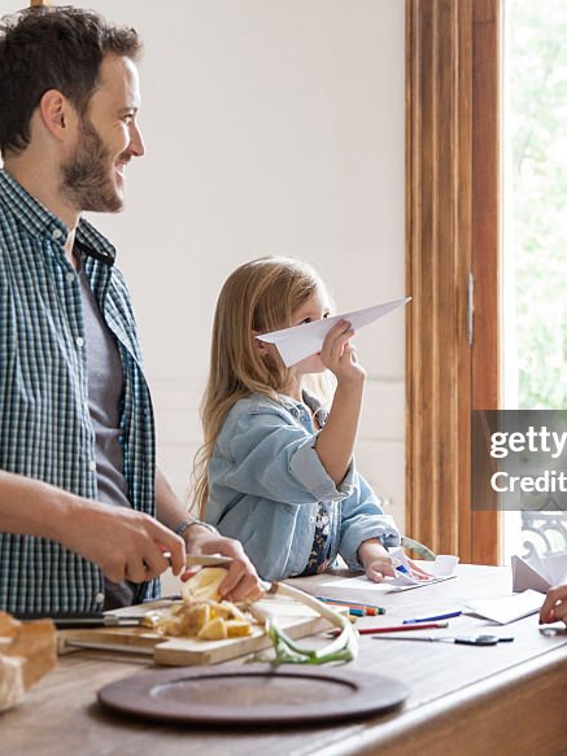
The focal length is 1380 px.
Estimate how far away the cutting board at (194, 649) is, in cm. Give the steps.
Opposite edges: (60, 642), (331, 625)
Physical size across the view ≈ 29.5 cm
Size in pixels = √((331 - 60)² + (642 - 625)²) = 272 px
Distance from the camera = focal length · physical size / size in pixels = 1380 · 29.5 / 272 = 149.7 cm
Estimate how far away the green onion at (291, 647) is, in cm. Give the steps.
Opposite edges: (262, 625), (355, 625)
Physical size across the view ≈ 9.9 cm
Size in pixels = 355 - 262 = 93 px
Distance from the camera = focal length · physical size / size in pixels = 1380 · 9.9 / 93 = 146.9 cm
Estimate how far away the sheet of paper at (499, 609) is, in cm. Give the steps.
Opposite edges: (462, 612), (544, 597)
Physical size across the view ≈ 11.2 cm
Size in pixels = √((544 - 462)² + (612 - 597)²) = 83 px
Distance from the camera = focal length · physical size / size in pixels = 1380 · 11.2 / 83 = 186.2 cm
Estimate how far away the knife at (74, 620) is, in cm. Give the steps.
Opposite edges: (22, 619), (141, 616)
Physical size across the view ≈ 13.5 cm
Size in pixels = √((141 - 22)² + (619 - 616)²) = 119 px
Distance from the camera = focal length · physical size / size in pixels = 1380 · 13.5 / 119 = 156.6 cm
